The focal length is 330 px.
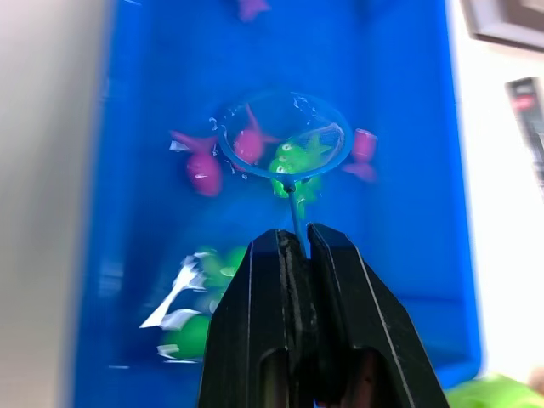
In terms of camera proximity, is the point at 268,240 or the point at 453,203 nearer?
the point at 268,240

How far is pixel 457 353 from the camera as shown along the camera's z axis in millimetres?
189

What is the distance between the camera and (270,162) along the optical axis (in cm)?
18.8

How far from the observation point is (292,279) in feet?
0.233

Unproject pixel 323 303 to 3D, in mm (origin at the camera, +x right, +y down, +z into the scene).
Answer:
(10, 20, 67)

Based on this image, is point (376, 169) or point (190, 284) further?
point (376, 169)

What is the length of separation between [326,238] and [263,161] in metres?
0.117

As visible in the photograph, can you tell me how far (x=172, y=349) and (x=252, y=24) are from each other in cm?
19.9

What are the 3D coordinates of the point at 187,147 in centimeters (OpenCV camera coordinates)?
(-4.6, -2.9, 18.0)

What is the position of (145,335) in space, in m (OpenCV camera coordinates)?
(-0.057, 0.060, 0.150)

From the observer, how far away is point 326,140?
0.190m

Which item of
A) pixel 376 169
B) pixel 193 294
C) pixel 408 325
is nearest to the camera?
pixel 408 325

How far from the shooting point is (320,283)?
0.070 m

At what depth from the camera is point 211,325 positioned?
0.061 metres

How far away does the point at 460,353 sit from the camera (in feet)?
0.617

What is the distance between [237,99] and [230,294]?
158 millimetres

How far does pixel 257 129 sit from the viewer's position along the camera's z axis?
194 mm

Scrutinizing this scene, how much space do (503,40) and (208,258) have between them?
0.500m

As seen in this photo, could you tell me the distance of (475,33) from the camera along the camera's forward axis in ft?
1.330

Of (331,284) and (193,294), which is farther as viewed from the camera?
(193,294)

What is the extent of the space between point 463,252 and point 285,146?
4.81 inches

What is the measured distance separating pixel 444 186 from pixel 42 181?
0.220 meters

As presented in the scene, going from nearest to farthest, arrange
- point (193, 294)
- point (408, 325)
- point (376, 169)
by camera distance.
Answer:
point (408, 325)
point (193, 294)
point (376, 169)
